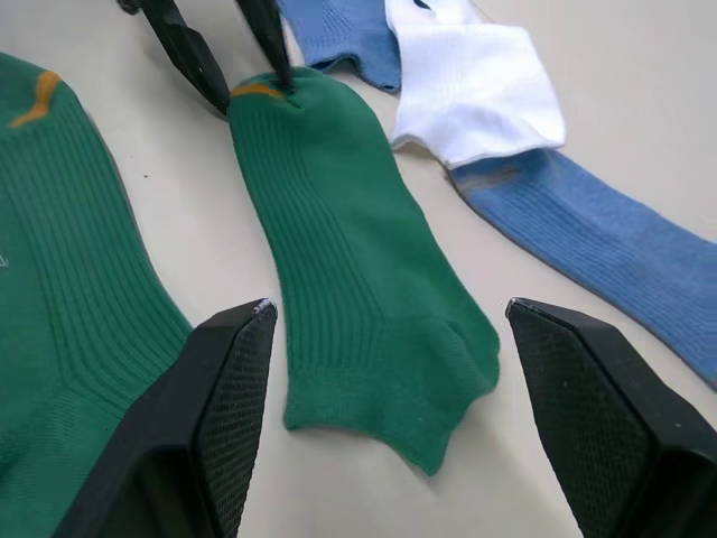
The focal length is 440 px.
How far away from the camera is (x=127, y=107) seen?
22.7 cm

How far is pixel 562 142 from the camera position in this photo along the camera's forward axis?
22.2 cm

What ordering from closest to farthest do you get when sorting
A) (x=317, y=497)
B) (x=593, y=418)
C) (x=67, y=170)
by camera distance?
(x=593, y=418) < (x=317, y=497) < (x=67, y=170)

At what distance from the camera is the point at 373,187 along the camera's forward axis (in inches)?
8.66

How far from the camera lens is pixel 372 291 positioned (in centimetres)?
18.8

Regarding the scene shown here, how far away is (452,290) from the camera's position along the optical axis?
0.643 ft

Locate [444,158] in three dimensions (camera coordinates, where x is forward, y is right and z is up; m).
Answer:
(0.231, 0.045, 0.056)

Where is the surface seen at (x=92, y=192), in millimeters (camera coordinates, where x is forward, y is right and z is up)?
(195, -119, 33)

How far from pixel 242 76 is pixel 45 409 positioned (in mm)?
192

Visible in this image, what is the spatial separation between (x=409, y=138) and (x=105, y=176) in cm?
14.9

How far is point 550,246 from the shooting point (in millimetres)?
217

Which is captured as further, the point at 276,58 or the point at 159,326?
the point at 276,58

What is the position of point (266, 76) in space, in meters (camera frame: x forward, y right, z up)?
(0.238, -0.051, 0.103)

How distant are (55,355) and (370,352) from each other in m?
0.12

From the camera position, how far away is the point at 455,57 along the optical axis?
0.25 metres

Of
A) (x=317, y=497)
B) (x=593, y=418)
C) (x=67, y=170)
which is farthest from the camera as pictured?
(x=67, y=170)

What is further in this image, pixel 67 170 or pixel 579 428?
pixel 67 170

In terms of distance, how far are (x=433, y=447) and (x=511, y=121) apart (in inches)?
6.37

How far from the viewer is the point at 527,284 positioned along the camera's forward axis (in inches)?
8.19

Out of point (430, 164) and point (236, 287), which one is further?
point (430, 164)

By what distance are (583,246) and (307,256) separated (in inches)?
5.41

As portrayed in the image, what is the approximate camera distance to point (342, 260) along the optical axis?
193 millimetres

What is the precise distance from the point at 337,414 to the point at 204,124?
16.1 cm
